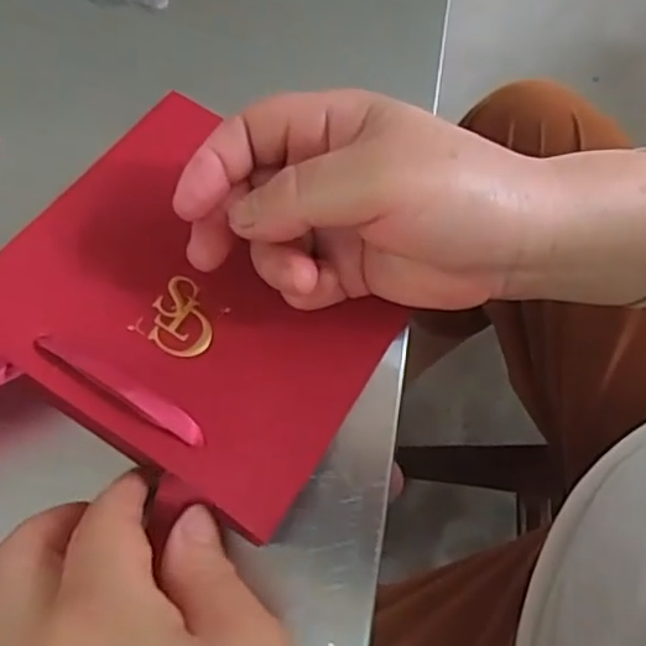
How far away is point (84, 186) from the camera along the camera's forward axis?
0.884ft

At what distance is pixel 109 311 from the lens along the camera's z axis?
0.251 meters

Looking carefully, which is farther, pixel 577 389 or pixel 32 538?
pixel 577 389

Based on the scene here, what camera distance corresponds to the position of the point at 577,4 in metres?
1.327

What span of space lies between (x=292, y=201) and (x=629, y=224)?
11.5cm

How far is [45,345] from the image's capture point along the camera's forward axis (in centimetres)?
23.5

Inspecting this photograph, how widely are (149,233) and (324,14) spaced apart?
406 millimetres

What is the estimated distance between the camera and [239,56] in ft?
2.004

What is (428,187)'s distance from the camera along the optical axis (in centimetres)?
21.3

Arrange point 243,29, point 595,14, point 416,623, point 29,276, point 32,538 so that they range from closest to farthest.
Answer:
point 32,538 → point 29,276 → point 416,623 → point 243,29 → point 595,14

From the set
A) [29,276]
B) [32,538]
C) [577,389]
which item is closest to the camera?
[32,538]

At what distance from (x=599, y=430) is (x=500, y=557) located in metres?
0.132

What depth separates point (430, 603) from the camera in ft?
1.448

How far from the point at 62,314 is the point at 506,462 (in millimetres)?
535

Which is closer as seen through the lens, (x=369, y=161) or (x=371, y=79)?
(x=369, y=161)

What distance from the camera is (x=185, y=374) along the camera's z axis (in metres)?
0.249

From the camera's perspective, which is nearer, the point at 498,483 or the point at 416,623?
the point at 416,623

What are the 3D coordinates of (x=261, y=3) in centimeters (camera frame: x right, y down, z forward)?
(-5.2, -26.8, 57.4)

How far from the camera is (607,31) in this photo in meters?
1.314

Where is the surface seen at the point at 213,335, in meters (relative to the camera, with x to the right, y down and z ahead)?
(-0.041, 0.005, 0.259)

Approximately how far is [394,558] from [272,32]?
29.34 inches

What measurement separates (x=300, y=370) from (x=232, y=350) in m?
0.027

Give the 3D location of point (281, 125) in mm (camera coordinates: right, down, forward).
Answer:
(-14, -68, 237)
